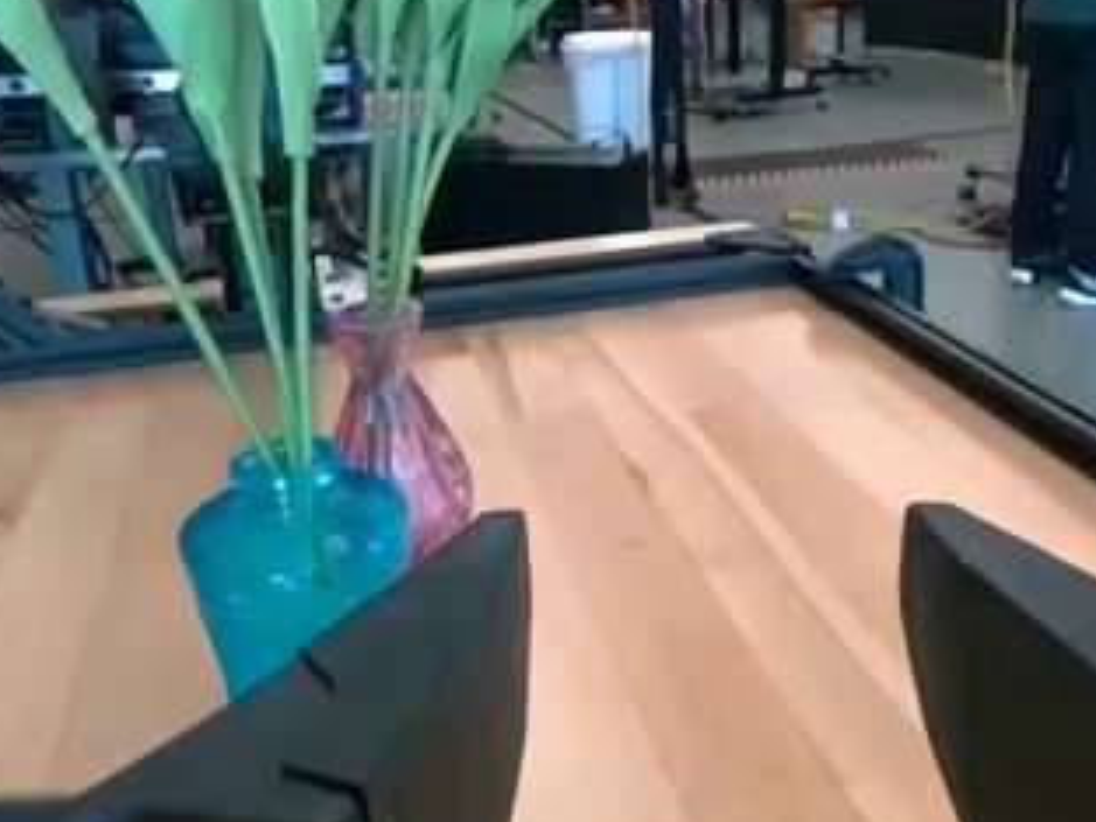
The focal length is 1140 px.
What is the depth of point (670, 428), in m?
0.587
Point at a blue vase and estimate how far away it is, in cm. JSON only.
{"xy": [292, 543], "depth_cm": 32.6}
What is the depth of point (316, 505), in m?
0.334
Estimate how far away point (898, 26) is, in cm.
518.5
